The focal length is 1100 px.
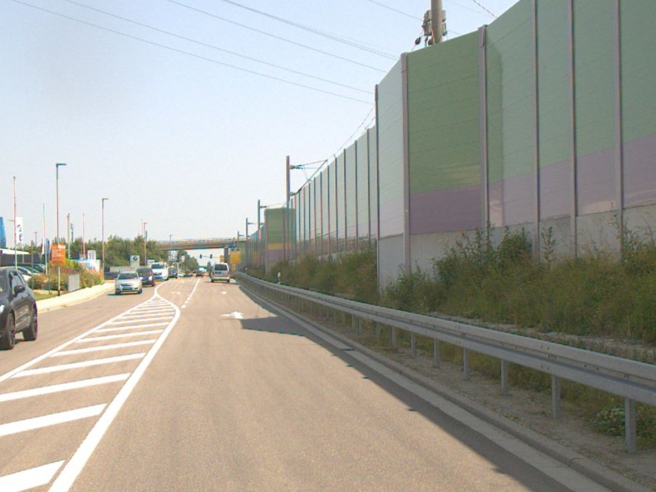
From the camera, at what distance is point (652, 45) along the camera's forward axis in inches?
663

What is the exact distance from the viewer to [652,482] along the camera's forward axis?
7969 millimetres

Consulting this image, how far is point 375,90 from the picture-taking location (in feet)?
111

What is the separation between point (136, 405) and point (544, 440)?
4694 mm

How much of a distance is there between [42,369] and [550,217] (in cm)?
1037

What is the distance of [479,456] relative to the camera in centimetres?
930

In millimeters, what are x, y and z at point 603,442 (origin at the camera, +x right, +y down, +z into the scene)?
(2427, 1660, 9826)

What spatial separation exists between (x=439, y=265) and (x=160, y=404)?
15003 millimetres

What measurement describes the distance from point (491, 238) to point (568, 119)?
18.7 feet

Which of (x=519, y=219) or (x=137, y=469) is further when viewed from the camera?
(x=519, y=219)

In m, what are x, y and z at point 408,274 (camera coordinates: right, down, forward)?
(2.10, 0.70, 28.99)

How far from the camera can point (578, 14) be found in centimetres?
2017

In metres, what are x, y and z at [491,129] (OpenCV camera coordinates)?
(3.83, -2.60, 26.04)

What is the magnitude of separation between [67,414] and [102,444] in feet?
6.89

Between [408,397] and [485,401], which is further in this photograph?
[408,397]

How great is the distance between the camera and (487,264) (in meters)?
24.3

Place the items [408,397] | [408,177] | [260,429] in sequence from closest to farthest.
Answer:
[260,429] < [408,397] < [408,177]

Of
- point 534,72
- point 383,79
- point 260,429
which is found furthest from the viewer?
point 383,79

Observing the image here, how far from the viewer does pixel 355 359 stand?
19.2 m

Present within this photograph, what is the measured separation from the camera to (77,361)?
18.7 metres

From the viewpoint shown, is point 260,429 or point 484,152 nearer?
point 260,429

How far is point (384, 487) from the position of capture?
782cm

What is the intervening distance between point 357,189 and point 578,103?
1115 inches
